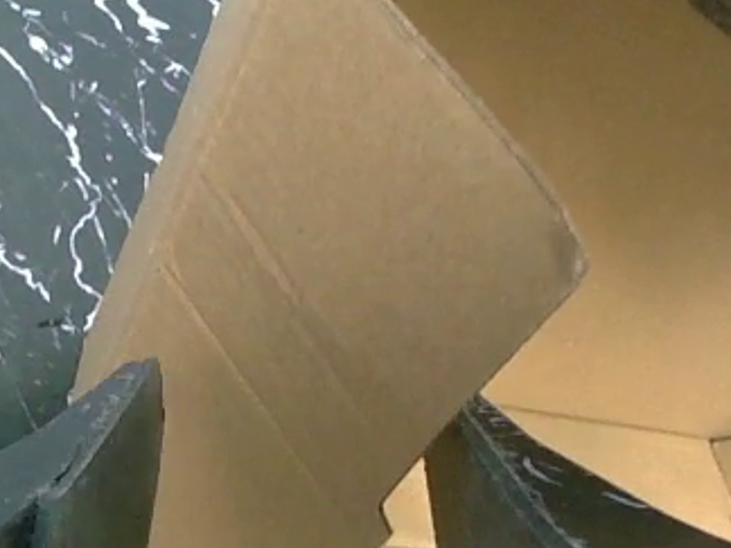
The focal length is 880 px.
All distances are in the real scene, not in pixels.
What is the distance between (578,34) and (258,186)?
93 mm

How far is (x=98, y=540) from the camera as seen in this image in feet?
0.326

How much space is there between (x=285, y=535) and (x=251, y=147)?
66 millimetres

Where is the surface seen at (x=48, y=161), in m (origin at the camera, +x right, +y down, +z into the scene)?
(-0.112, -0.040, 0.304)

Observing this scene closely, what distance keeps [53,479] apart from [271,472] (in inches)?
2.49

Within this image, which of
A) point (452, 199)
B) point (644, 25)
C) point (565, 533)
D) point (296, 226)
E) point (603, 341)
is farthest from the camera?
point (603, 341)

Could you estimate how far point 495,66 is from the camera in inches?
7.75

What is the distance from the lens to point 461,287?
110mm

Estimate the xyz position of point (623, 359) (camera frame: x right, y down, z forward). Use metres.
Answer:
(0.089, 0.030, 0.311)

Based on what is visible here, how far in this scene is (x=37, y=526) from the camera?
0.080 metres

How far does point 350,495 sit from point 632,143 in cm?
12.9

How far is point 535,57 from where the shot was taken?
0.196 metres

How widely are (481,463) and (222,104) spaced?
0.069 m

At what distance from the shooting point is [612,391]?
0.329 m

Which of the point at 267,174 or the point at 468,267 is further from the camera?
the point at 267,174

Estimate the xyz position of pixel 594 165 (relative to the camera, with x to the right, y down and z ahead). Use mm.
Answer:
(57, -27, 226)

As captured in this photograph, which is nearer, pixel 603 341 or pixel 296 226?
pixel 296 226

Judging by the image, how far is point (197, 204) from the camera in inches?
5.77

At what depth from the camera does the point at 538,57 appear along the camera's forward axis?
19.6 cm

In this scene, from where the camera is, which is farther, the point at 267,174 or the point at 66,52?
the point at 66,52

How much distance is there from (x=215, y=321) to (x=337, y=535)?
4.1 centimetres

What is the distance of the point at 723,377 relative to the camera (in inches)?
13.05

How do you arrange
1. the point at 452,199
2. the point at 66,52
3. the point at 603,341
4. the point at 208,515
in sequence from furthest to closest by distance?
1. the point at 66,52
2. the point at 603,341
3. the point at 208,515
4. the point at 452,199
